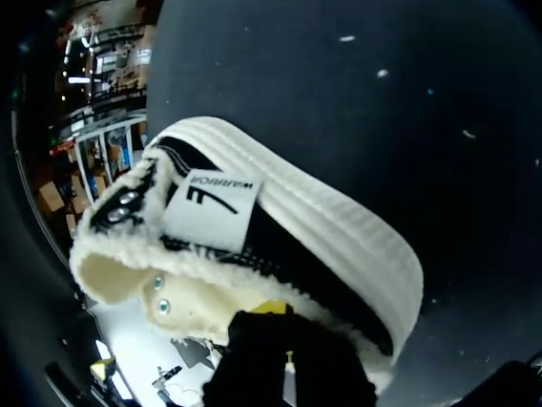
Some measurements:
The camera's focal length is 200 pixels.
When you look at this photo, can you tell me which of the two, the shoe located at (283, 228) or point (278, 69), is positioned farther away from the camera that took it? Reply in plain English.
It would be point (278, 69).
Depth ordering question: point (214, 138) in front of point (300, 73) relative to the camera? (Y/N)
N.
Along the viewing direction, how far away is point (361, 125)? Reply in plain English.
0.071 meters.
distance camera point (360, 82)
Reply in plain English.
It's about 0.064 meters away.
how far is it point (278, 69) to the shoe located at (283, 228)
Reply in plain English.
~0.085 meters
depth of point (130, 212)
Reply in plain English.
Depth: 0.072 meters.
